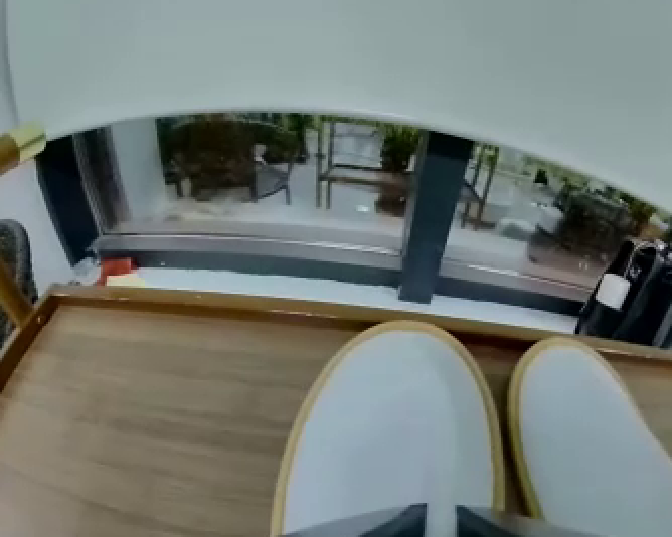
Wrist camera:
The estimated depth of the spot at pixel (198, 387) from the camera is 177 mm.
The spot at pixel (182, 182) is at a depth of 1056 mm.
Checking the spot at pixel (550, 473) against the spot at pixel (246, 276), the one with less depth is the spot at pixel (550, 473).
